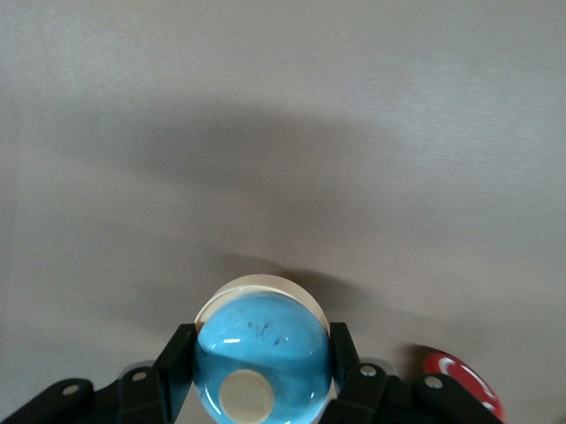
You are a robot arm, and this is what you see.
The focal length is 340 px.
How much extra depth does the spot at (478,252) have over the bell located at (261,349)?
Approximately 4.2 centimetres

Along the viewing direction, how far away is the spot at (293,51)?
Approximately 15.5 centimetres

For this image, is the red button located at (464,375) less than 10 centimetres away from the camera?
No

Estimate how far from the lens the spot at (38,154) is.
Approximately 18.2 centimetres

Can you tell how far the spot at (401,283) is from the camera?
Approximately 17.4 centimetres

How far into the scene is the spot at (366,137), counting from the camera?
Approximately 16.0 centimetres

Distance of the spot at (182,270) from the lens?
Approximately 18.7 centimetres

